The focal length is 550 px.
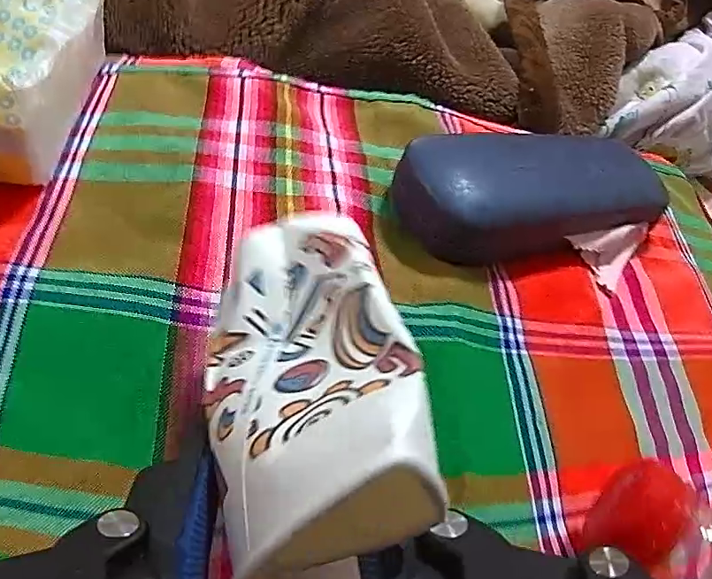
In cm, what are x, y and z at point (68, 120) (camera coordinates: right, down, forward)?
(-10.1, -6.1, 16.8)

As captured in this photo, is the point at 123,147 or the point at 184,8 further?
the point at 184,8

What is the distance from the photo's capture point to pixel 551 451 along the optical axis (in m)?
0.157

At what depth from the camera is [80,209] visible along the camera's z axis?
0.161 metres

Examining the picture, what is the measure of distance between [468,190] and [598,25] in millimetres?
334

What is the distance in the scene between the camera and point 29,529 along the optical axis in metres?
0.101

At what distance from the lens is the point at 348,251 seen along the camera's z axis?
0.337 feet

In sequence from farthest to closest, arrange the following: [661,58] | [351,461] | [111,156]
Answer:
[661,58], [111,156], [351,461]

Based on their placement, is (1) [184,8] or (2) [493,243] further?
(1) [184,8]

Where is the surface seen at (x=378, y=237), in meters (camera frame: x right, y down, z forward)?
(0.008, -0.018, 0.188)

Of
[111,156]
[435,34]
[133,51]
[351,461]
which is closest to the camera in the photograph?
[351,461]

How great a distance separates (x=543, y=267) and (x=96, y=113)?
0.187 metres

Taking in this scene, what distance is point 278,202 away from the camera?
183 mm

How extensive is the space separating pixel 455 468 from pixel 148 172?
140 millimetres

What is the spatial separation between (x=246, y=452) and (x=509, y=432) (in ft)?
0.323

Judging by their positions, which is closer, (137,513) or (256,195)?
(137,513)

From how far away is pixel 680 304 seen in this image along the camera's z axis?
223 mm

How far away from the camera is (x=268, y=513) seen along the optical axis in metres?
0.075

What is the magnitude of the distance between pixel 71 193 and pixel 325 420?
0.136 meters

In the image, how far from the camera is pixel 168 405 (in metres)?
0.132

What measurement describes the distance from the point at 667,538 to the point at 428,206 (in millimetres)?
129

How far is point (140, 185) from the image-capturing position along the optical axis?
17.4cm

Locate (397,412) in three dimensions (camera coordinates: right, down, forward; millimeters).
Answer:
(6, 17, 74)
